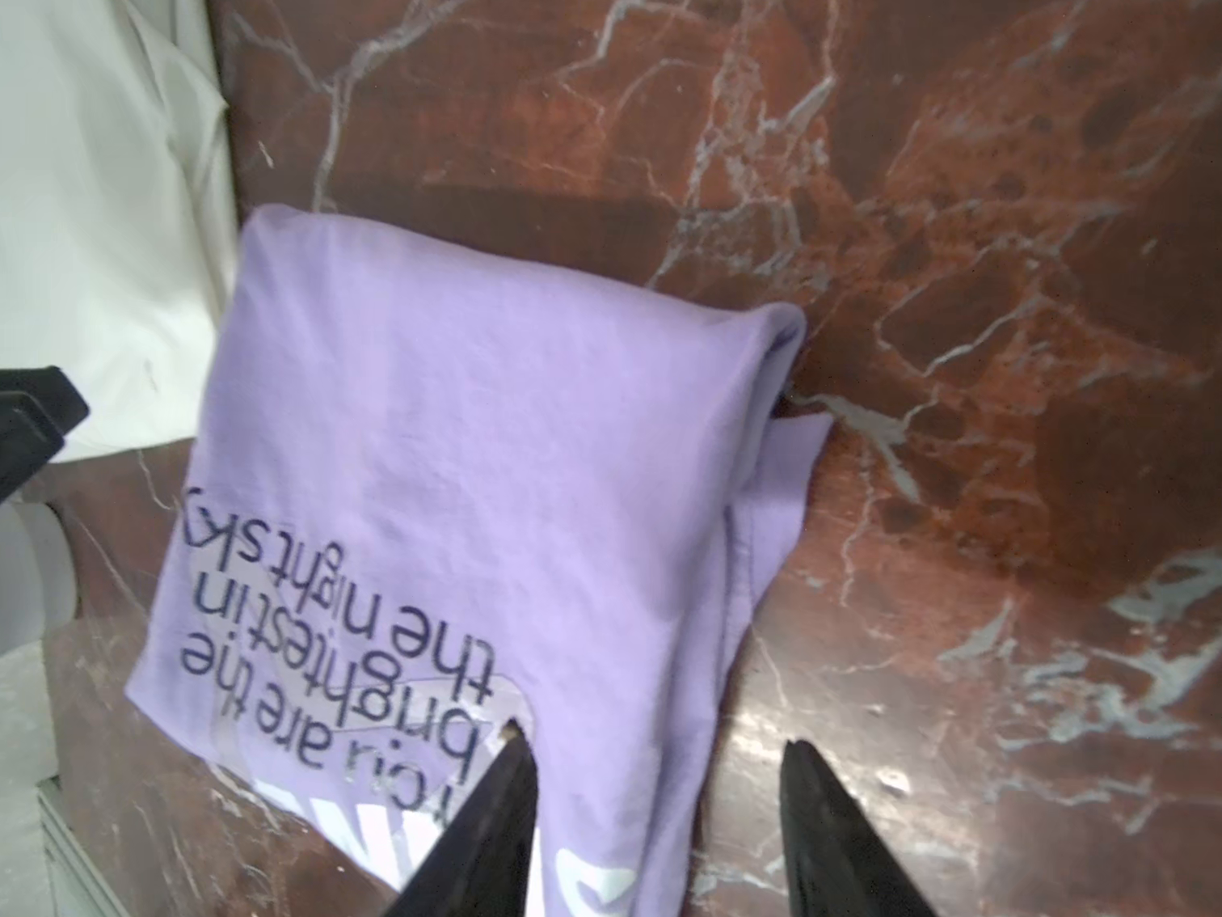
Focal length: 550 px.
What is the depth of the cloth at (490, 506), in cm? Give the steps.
Physical size ≈ 17.8 cm
Endpoints: (394, 884), (551, 267)
Size in the image = √((551 - 394)² + (884 - 267)²) = 637 px
Distance = focal length · physical size / size in the image = 550 · 17.8 / 637 = 15.4 cm
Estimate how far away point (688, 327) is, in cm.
11.3
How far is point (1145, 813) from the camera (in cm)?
10.7
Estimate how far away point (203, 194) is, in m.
0.231
